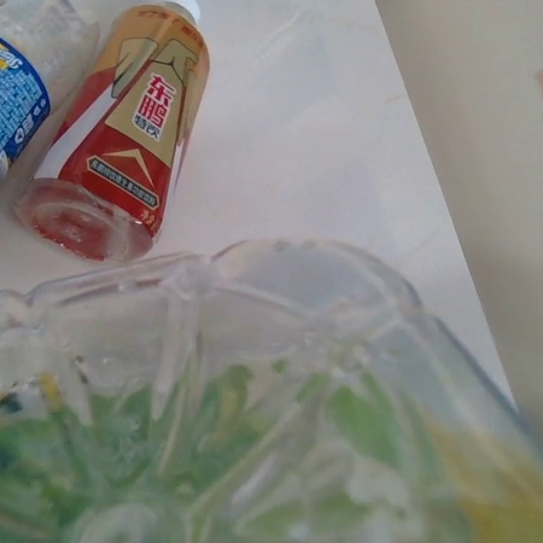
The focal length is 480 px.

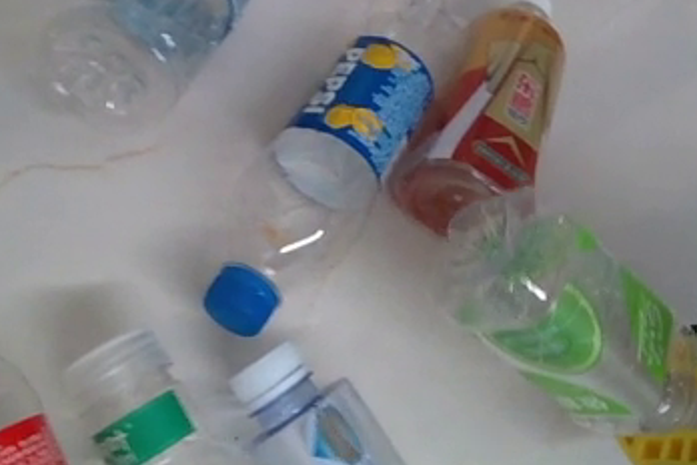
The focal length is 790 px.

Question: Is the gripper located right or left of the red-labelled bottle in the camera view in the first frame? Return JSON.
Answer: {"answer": "right"}

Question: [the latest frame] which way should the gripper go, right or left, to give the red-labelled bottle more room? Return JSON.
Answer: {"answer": "left"}

